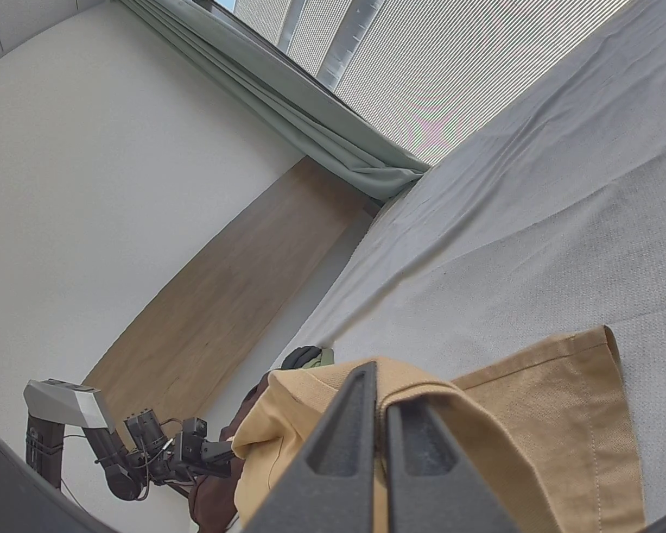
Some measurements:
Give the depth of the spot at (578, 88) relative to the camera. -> It's about 32.2cm away.
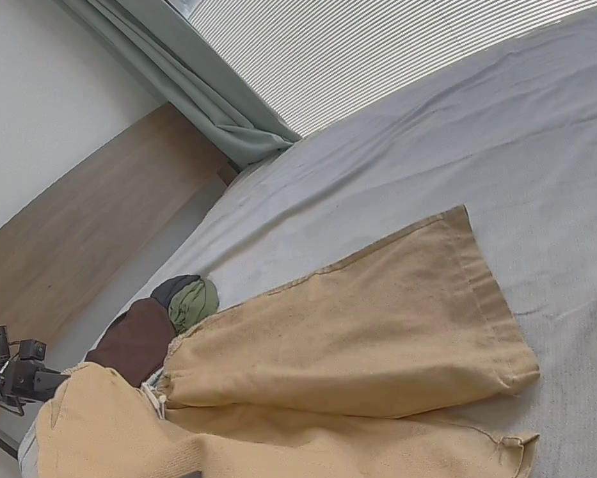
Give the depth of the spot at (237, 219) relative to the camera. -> It's about 94.4cm away.
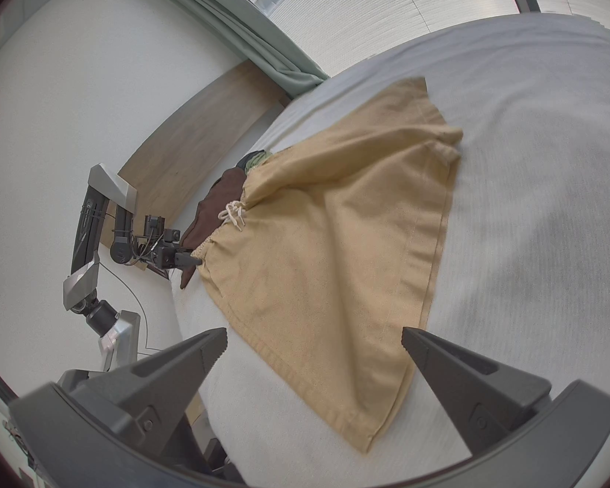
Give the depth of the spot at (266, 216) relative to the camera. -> It's about 34.0cm away.
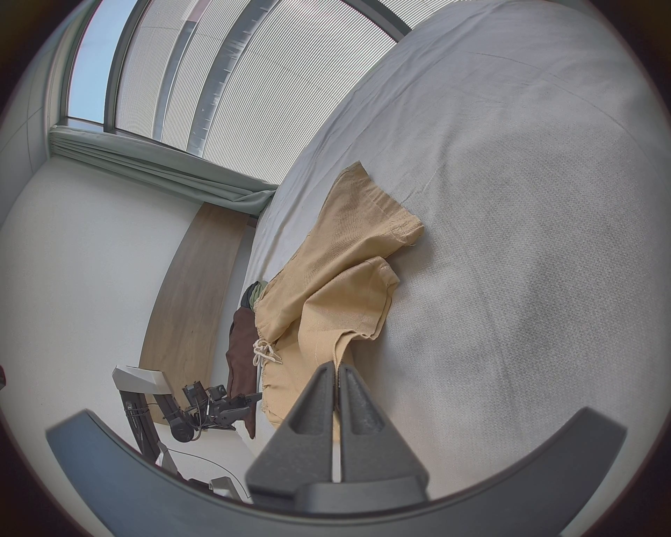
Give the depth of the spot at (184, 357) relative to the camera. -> It's about 70.7cm away.
